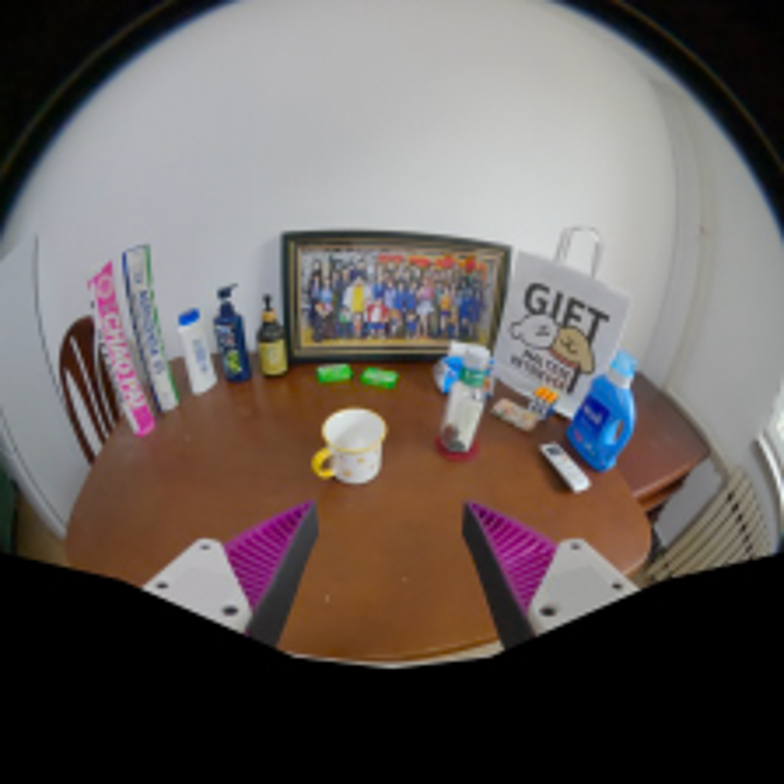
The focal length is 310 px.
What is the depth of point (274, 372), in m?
0.707
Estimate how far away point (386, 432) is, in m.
0.594
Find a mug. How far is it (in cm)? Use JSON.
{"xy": [355, 435], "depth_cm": 52.3}
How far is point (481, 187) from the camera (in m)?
0.676
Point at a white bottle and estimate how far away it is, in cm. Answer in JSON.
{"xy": [190, 327], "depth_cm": 55.8}
